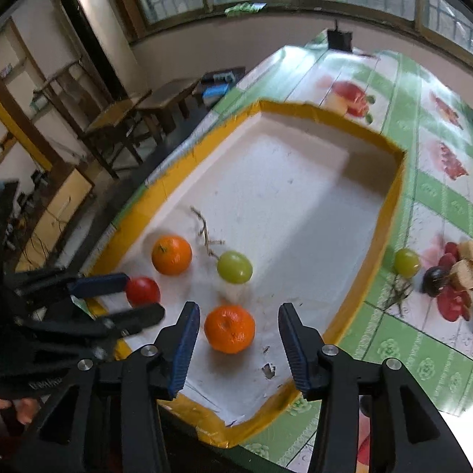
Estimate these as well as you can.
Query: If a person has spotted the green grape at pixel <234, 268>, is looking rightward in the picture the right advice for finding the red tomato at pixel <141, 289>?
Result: no
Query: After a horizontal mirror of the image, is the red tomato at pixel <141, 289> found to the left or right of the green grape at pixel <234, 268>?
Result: right
